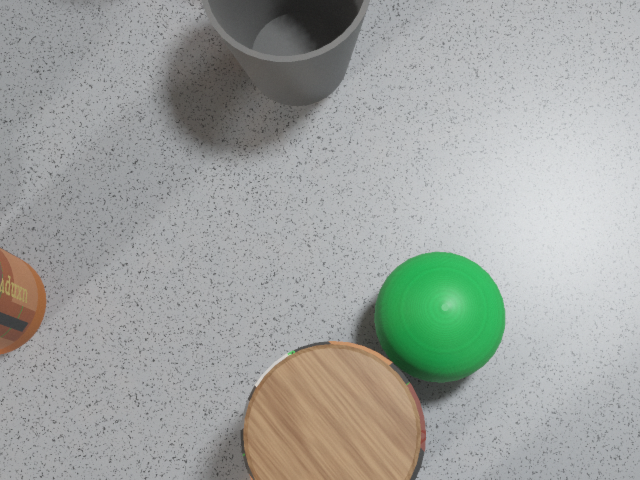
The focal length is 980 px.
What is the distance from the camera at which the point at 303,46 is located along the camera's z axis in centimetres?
56.6

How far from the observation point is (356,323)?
535mm

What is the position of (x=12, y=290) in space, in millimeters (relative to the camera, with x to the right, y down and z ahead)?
(-154, 25, 490)

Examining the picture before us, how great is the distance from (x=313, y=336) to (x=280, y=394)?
110 millimetres

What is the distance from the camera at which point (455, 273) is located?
477 mm

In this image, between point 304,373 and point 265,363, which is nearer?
point 304,373

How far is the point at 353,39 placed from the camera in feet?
1.601

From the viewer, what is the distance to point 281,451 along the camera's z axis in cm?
42.1

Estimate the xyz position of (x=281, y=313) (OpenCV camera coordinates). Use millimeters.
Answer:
(-21, 40, 538)

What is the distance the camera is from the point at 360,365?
1.403 feet

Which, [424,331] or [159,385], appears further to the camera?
[159,385]

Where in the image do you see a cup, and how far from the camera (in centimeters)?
(290, 38), 56.7 centimeters

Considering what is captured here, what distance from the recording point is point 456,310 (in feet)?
1.536

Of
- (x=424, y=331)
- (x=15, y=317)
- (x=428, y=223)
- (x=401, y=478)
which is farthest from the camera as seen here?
(x=428, y=223)

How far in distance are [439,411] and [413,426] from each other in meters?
0.106

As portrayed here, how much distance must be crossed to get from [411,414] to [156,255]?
0.193m

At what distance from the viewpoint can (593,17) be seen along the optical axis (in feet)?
1.861

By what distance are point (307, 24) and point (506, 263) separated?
179 mm
